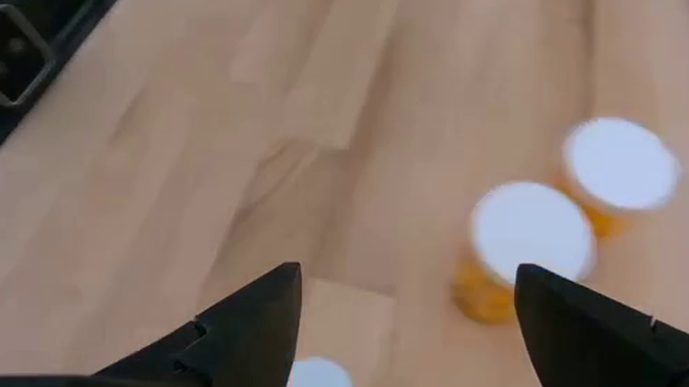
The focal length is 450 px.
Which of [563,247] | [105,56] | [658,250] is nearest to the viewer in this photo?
[563,247]

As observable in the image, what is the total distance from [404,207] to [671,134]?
17.5 cm

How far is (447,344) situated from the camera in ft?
0.689

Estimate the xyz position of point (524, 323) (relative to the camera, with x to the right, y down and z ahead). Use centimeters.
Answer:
(4.0, 2.9, 9.7)

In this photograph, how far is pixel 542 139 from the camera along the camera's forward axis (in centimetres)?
26.5

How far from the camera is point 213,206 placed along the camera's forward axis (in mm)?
250

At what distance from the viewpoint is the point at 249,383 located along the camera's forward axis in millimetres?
72

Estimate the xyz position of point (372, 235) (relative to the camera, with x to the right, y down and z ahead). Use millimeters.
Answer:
(15, 22, 239)

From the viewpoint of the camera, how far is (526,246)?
0.163 m

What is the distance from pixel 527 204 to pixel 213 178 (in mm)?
170

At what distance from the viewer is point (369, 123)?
10.79 inches

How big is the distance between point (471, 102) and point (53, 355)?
261 mm

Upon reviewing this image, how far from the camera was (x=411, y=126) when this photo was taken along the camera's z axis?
27.2 centimetres

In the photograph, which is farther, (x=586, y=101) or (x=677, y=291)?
(x=586, y=101)

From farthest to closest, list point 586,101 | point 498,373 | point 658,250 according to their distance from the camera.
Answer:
point 586,101 > point 658,250 > point 498,373

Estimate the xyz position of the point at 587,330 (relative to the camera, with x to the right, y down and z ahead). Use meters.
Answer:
(0.042, 0.023, 0.073)

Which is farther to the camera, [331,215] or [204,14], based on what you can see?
[204,14]

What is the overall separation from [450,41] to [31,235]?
0.905ft

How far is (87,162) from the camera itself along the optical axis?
26.6 centimetres

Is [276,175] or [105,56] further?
[105,56]

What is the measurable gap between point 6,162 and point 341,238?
19.8cm

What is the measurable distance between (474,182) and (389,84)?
0.086 metres

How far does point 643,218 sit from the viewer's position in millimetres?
237
